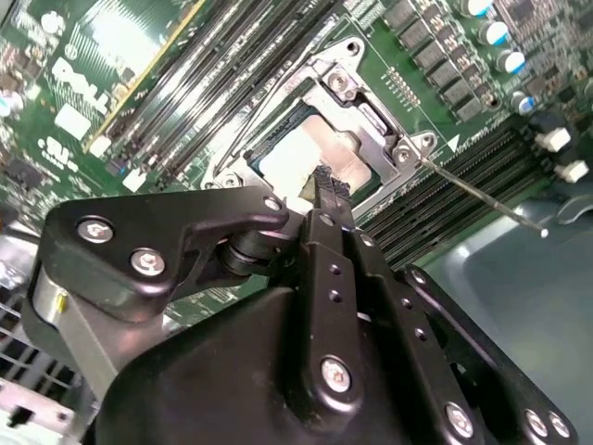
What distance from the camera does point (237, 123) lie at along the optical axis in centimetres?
16.9

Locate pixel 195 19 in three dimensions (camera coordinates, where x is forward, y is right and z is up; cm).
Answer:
(14.6, -4.0, 8.1)

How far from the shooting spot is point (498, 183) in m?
0.18

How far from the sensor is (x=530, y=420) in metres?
0.08

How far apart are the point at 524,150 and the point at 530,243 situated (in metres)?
0.04

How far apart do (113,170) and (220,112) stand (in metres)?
0.06

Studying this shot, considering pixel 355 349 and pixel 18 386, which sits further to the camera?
pixel 18 386

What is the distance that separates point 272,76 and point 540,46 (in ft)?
0.37

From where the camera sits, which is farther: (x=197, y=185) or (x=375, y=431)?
(x=197, y=185)

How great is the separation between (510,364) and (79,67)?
19.3 centimetres

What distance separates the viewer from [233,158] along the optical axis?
176 millimetres

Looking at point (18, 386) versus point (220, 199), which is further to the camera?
point (18, 386)

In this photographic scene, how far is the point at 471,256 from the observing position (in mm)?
199

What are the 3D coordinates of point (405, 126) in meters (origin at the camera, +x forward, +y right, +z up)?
(0.171, 0.051, 0.044)

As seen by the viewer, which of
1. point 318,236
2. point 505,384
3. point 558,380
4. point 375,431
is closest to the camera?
point 375,431

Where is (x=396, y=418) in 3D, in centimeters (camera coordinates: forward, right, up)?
(6.8, 1.9, -3.7)

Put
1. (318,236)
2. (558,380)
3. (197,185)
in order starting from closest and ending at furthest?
1. (318,236)
2. (558,380)
3. (197,185)

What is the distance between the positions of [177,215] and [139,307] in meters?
0.03

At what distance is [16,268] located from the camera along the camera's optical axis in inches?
9.32

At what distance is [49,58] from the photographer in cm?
15.7

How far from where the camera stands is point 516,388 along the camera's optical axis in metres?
0.08

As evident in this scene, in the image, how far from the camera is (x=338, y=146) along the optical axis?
0.553 feet

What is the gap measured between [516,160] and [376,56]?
0.09m
